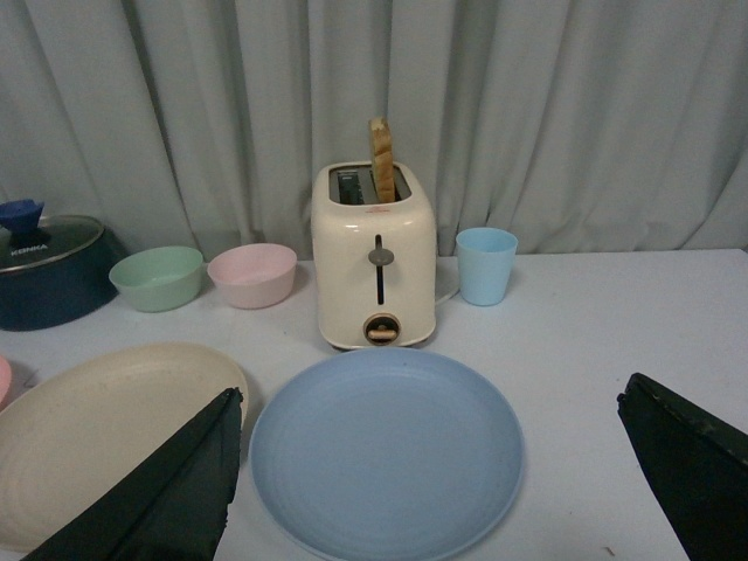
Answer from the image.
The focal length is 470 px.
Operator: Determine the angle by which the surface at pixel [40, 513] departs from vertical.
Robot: 73 deg
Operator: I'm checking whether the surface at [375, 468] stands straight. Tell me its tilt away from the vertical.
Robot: 89 deg
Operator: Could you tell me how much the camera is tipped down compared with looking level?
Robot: 30 deg
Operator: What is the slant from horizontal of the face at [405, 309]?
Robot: 84 deg
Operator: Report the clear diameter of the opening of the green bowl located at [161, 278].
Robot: 4.1 inches
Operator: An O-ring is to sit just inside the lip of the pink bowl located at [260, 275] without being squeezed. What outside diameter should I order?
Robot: 4.1 inches
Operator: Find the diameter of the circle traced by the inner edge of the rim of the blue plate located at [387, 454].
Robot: 8.1 inches
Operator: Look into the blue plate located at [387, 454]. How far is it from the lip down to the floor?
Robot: 0.8 inches
